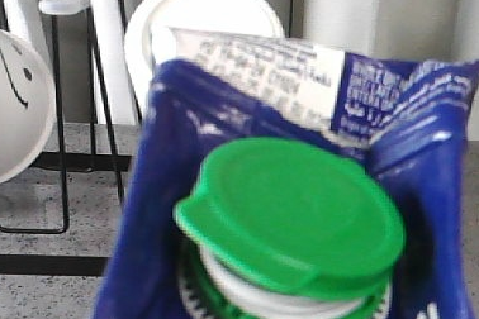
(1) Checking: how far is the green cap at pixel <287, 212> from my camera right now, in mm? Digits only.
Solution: 79
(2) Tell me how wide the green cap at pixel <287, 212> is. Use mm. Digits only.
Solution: 27
